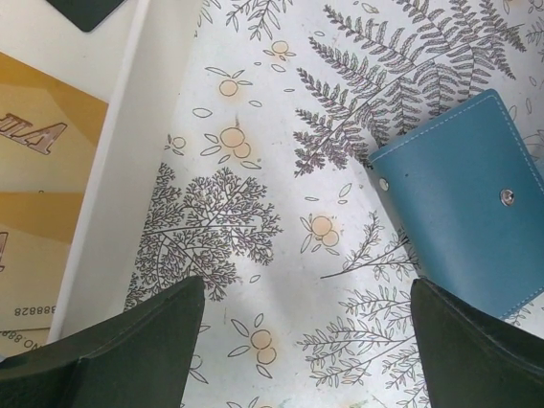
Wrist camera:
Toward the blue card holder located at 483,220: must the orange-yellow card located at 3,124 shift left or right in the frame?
Right

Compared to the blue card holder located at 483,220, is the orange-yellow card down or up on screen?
Up

